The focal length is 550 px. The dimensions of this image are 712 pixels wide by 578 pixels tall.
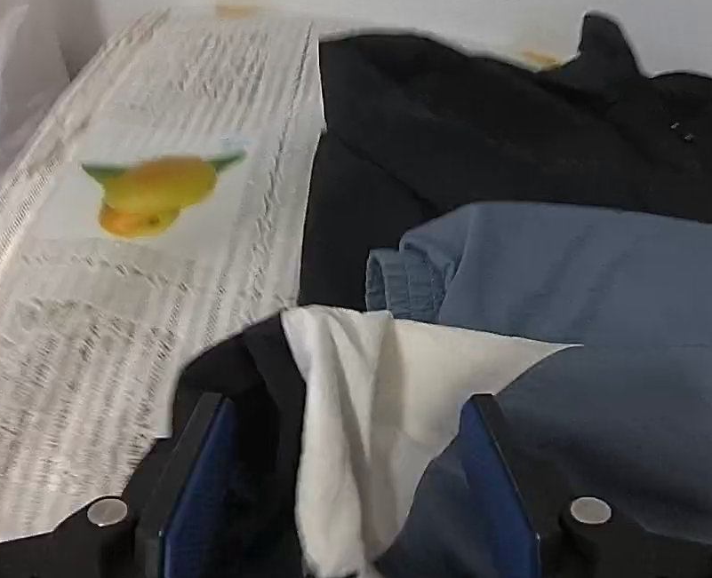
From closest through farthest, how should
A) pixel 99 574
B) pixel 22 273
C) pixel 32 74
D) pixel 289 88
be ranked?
pixel 99 574 < pixel 22 273 < pixel 289 88 < pixel 32 74

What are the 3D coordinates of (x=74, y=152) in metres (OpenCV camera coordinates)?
(-0.149, -0.071, 0.255)

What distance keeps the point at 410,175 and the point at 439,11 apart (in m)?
0.212

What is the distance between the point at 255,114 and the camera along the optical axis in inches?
11.39

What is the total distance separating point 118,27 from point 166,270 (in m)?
0.300

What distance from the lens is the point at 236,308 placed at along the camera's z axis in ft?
0.701

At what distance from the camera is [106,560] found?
2.59 inches

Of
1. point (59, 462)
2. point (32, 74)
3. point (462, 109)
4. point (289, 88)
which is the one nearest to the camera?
point (59, 462)

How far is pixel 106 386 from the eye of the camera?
0.183m

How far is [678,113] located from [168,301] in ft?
1.304

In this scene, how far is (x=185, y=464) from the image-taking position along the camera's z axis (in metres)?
0.087

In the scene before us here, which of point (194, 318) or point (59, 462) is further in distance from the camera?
point (194, 318)

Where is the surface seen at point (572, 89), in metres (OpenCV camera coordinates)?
(0.150, -0.136, 0.337)

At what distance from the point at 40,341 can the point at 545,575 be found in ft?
0.635

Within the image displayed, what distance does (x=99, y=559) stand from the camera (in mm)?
64

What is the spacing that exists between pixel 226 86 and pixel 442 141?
139 millimetres

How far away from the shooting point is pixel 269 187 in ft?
0.836

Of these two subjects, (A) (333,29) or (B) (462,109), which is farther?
(A) (333,29)

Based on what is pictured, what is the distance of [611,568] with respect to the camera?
0.063 meters

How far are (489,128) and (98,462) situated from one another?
0.238 m

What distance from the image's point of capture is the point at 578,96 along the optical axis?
33.7 centimetres

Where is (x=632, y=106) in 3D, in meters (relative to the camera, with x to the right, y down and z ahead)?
(0.209, -0.135, 0.357)

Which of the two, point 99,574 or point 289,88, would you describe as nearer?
point 99,574
